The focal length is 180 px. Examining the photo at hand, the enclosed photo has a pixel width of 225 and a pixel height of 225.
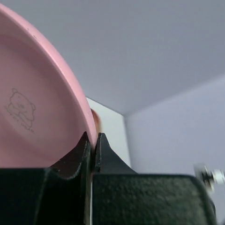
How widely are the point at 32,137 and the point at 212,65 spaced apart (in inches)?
33.70

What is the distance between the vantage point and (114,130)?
100.6 cm

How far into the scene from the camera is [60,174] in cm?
6.8

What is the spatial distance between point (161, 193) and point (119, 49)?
0.68 metres

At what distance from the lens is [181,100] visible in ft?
3.13

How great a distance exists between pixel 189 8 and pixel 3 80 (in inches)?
22.79

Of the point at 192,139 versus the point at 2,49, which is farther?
the point at 192,139

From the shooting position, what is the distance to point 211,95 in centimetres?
87.6

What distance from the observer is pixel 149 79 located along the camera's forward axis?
2.813 ft

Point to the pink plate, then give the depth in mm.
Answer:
[10,94], 167 mm

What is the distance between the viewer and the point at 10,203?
29 mm

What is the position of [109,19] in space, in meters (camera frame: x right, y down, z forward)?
(-0.008, -0.279, 0.547)

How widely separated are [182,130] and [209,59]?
1.112ft

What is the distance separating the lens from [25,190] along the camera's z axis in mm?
30

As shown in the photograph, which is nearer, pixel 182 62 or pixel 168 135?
pixel 182 62

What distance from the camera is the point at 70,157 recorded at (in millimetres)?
91

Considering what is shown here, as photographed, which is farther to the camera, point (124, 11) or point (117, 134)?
point (117, 134)

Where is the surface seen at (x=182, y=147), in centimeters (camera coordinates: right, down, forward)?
(33.4, 16.7, 88.9)
